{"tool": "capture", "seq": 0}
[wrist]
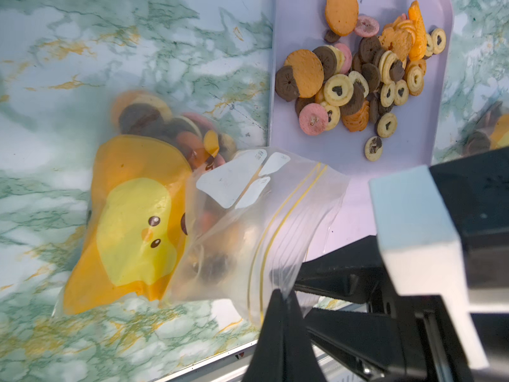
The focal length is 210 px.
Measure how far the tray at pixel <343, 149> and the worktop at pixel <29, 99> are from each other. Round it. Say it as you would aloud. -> twenty-nine centimetres
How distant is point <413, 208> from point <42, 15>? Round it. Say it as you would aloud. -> twenty-five centimetres
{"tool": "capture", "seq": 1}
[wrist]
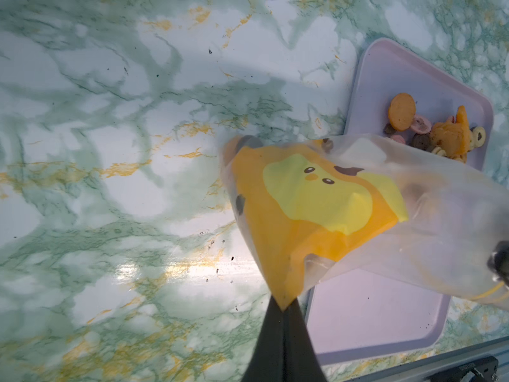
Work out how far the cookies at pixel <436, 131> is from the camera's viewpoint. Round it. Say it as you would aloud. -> twenty-five centimetres
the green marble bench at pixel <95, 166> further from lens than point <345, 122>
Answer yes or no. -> no
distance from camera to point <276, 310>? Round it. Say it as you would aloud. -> eight centimetres
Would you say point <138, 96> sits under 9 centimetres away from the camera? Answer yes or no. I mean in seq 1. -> no
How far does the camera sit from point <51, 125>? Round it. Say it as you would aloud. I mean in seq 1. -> nineteen centimetres
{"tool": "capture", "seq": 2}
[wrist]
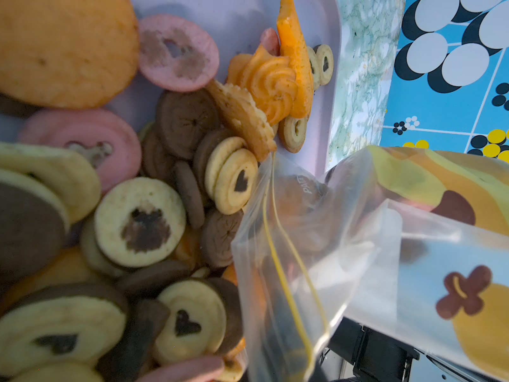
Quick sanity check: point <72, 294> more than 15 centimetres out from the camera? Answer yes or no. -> no
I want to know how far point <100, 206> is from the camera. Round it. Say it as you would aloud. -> eight centimetres
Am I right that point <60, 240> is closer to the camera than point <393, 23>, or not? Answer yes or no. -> yes
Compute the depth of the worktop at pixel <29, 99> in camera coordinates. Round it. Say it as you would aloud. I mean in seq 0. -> seventeen centimetres
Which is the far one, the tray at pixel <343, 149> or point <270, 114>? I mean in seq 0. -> the tray at pixel <343, 149>
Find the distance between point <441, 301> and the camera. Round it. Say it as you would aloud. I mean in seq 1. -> thirty-four centimetres
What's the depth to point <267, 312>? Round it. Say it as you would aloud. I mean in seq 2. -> six centimetres
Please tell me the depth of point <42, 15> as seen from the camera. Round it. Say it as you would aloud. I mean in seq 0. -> sixteen centimetres
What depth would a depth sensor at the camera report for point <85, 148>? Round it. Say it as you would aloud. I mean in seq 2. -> seven centimetres
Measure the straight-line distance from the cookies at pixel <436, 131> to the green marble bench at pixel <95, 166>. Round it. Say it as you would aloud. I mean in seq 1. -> thirty-eight centimetres
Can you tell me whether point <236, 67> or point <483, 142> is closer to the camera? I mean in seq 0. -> point <236, 67>
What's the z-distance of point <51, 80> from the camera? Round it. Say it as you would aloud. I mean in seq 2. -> six centimetres
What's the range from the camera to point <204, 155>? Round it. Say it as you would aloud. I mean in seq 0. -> seventeen centimetres
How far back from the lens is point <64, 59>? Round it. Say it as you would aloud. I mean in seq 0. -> seventeen centimetres
